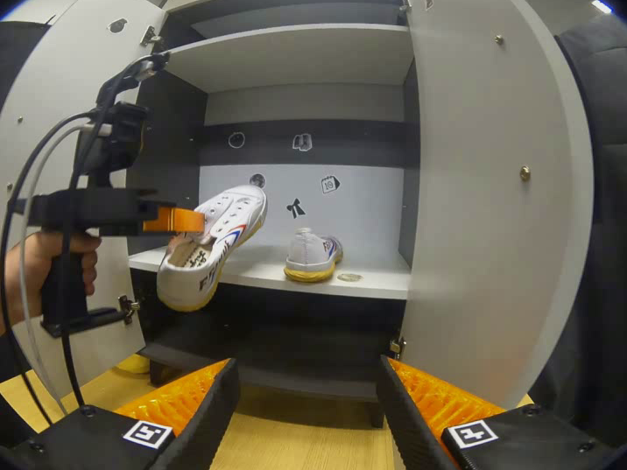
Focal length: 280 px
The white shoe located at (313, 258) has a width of 7 cm.
